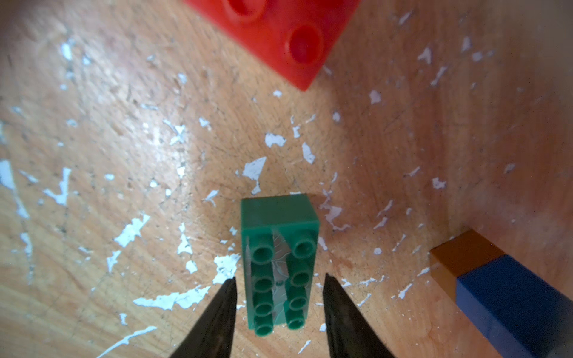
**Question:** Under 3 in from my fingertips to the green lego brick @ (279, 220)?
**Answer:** Yes

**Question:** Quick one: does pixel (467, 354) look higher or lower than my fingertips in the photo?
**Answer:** Lower

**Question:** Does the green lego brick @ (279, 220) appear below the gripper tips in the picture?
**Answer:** No

